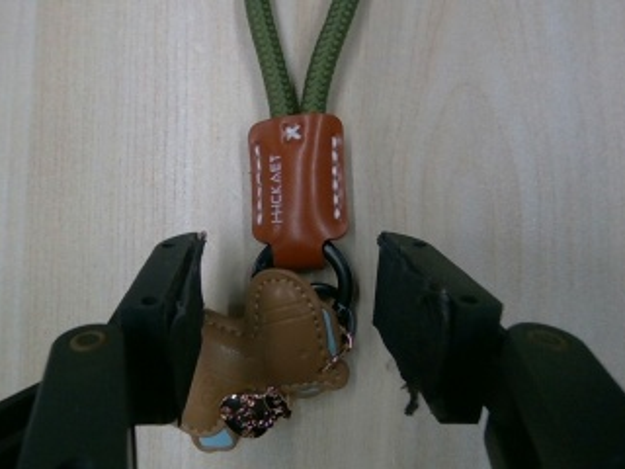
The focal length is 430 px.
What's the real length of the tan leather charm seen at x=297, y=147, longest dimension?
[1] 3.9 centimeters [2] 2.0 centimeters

[1] 3.9 centimeters

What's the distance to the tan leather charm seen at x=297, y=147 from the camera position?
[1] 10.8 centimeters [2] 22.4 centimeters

[1] 10.8 centimeters

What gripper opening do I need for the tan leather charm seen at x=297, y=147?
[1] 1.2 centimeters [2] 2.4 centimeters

[2] 2.4 centimeters

